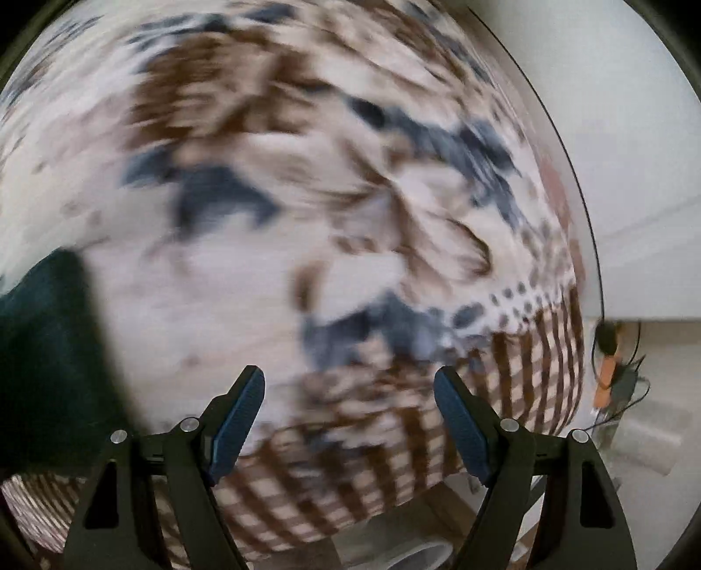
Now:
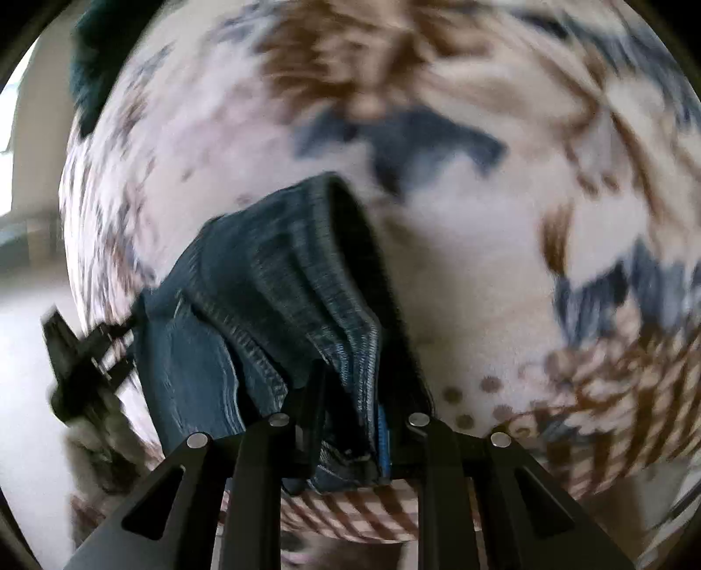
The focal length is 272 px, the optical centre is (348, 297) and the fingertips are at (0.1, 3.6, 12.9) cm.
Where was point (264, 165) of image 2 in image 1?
[95, 182]
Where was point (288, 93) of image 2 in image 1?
[140, 123]
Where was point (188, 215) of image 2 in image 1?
[27, 207]
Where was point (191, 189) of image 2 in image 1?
[37, 182]
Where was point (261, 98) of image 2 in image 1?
[121, 119]
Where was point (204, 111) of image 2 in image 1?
[77, 109]
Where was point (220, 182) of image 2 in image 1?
[59, 184]
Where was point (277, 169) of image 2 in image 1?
[102, 190]
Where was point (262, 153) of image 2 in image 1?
[98, 170]
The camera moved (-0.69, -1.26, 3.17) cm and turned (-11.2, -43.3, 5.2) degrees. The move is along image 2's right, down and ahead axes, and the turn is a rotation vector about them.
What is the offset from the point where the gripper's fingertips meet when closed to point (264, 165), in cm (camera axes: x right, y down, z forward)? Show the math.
Same point in image 1: (95, 182)
Lens distortion: too large to triangulate
Depth by eye ≈ 15.7 cm
Right of the camera ≈ -5.5 cm
Down from the camera ≈ -8.7 cm
Offset = (right, down, depth) - fingertips = (-5.5, -8.7, 15.7) - (0.1, 3.6, 12.9) = (-5.6, -12.3, 2.8) cm
Between the fingers? no
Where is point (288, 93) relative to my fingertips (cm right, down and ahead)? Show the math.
Same point in image 1: (140, 123)
Lens distortion: too large to triangulate
Depth by eye ≈ 13.7 cm
Right of the camera ≈ -3.9 cm
Down from the camera ≈ -13.4 cm
Offset = (right, down, depth) - fingertips = (-3.9, -13.4, 13.7) - (0.1, 3.6, 12.9) = (-4.0, -17.0, 0.8) cm
Between the fingers? no
